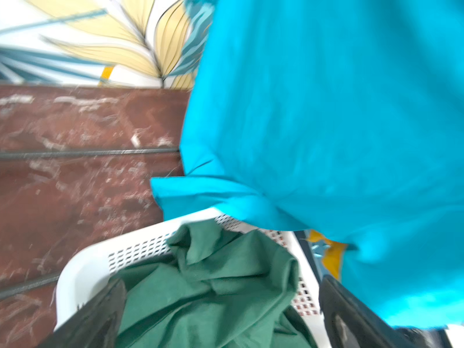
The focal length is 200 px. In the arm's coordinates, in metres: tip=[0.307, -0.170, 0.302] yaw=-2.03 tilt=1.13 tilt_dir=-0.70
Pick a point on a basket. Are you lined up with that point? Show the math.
Basket: at (88, 270)
Spot straight below the gripper: (150, 303)
Gap right in the image ≈ -0.075 m
Gap up in the image ≈ 0.031 m
Image right, in the arm's axes = (cos(yaw), sin(yaw)) = (cos(-2.03), sin(-2.03)) = (-0.443, -0.896)
Image up, in the arm's axes = (-sin(yaw), cos(yaw)) = (0.896, -0.443)
Move = gap right × image right + gap up × image up = -0.075 × (-0.443, -0.896) + 0.031 × (0.896, -0.443) = (0.061, 0.053) m
Goal = tip + move = (0.307, -0.170) + (0.061, 0.053) = (0.368, -0.117) m
Distance to move = √(0.061² + 0.053²) = 0.081 m
Lined up (within 0.02 m)? 0.081 ≥ 0.02, so no
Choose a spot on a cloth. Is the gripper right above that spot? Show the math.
Cloth: at (212, 297)
Spot straight below the gripper: (150, 303)
Gap right in the image ≈ 0.082 m
Gap up in the image ≈ 0.008 m
Image right, in the arm's axes = (cos(yaw), sin(yaw)) = (cos(-2.03), sin(-2.03)) = (-0.443, -0.896)
Image up, in the arm's axes = (-sin(yaw), cos(yaw)) = (0.896, -0.443)
Move = gap right × image right + gap up × image up = 0.082 × (-0.443, -0.896) + 0.008 × (0.896, -0.443) = (-0.029, -0.077) m
Goal = tip + move = (0.307, -0.170) + (-0.029, -0.077) = (0.278, -0.247) m
Distance to move = √((-0.029)² + (-0.077)²) = 0.082 m
Lined up (within 0.02 m)? 0.082 ≥ 0.02, so no
